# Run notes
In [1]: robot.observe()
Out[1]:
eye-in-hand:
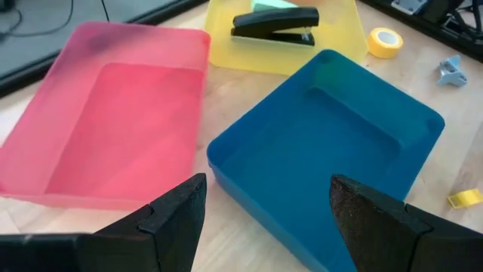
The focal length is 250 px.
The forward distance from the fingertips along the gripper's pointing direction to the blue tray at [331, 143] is 9.2 inches.
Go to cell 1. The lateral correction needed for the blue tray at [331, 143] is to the right.
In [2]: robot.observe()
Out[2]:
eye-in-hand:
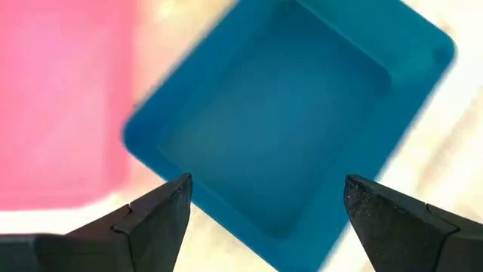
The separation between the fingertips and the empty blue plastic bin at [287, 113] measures 6.6 inches.
